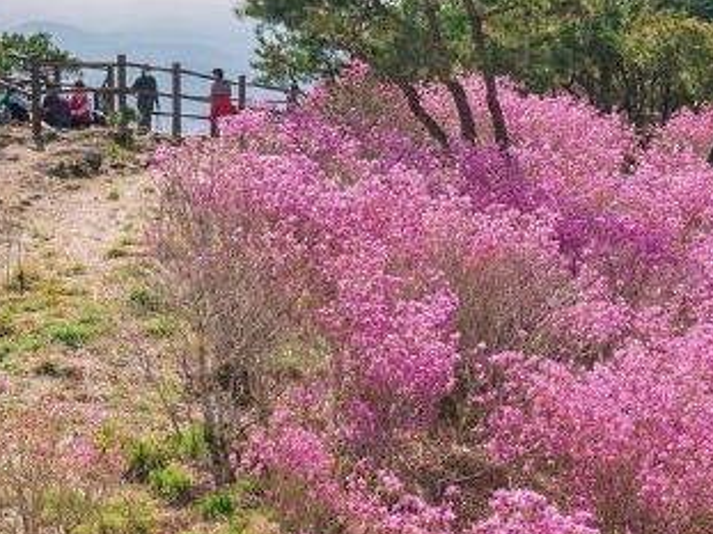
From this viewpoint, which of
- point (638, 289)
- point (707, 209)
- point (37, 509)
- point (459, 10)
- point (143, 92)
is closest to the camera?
point (37, 509)

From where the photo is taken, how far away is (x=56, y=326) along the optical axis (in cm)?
1111

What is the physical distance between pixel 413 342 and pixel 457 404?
1.55 metres

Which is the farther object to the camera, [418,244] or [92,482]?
[418,244]

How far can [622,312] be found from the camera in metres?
9.75

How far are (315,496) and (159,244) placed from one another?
3.64 meters

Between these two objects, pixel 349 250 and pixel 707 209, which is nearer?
pixel 349 250

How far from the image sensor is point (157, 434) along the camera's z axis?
29.3 feet

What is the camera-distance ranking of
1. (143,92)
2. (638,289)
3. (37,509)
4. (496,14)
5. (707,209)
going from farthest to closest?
(143,92) > (496,14) > (707,209) > (638,289) > (37,509)

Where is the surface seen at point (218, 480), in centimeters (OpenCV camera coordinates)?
(-109, 170, 823)

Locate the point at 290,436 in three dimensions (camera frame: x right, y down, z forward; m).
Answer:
(-0.44, 1.14, 6.93)

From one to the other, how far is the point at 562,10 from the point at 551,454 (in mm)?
9999

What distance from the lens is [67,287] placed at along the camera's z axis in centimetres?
1262

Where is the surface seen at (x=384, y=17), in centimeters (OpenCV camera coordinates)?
(42, -376, 1532)

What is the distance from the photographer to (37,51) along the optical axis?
88.0ft

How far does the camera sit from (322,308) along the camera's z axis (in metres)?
8.47

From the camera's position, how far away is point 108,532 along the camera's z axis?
7.28 metres

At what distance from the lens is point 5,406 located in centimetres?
903

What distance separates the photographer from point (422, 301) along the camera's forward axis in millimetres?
8617

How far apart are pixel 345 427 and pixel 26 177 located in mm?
12397

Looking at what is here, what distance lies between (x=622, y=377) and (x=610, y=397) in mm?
285

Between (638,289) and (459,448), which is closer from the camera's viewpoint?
(459,448)

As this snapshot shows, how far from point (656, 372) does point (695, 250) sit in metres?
4.74
